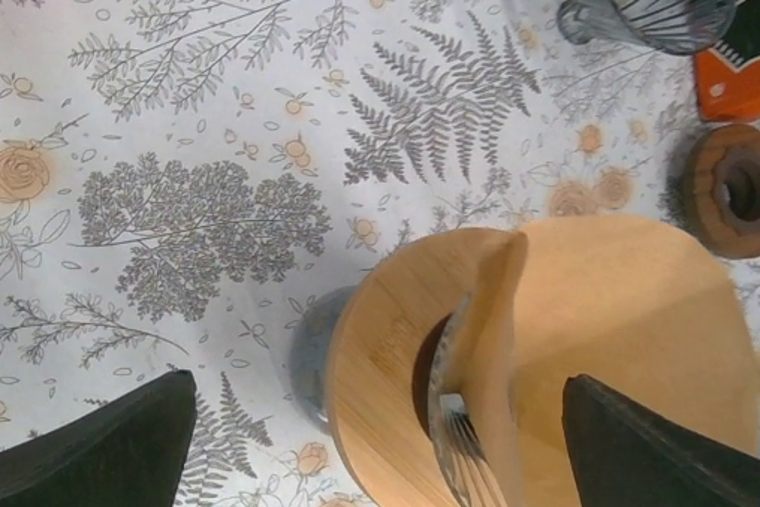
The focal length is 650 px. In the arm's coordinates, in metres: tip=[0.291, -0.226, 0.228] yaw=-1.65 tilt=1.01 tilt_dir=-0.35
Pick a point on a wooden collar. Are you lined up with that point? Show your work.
Wooden collar: pixel (388, 386)
Going straight down, the gripper lands at: (226, 363)
Offset right in the image ≈ 0.034 m
Offset up in the image ≈ -0.005 m
Image right, in the arm's axes = (cos(yaw), sin(yaw)) = (cos(-1.65), sin(-1.65)) = (-0.079, -0.997)
Image up, in the arm's axes = (-sin(yaw), cos(yaw)) = (0.997, -0.079)
Move = offset right × image right + offset up × image up = 0.034 × (-0.079, -0.997) + (-0.005) × (0.997, -0.079) = (-0.008, -0.034) m
Target = tip + move = (0.291, -0.226) + (-0.008, -0.034) = (0.283, -0.260) m
Distance to move = √((-0.008)² + (-0.034)²) = 0.035 m
Lined up (within 0.02 m)? 0.035 ≥ 0.02, so no
